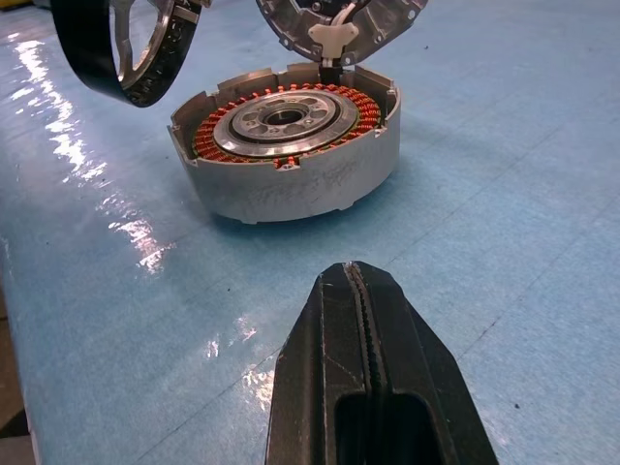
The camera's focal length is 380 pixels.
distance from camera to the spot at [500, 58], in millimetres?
275 millimetres
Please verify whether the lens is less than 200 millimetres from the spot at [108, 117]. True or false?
false
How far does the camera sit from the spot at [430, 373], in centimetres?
6.3 centimetres
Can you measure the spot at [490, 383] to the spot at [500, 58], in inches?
9.9 inches
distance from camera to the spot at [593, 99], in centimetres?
21.7 centimetres
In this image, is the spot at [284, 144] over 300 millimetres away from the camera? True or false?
false
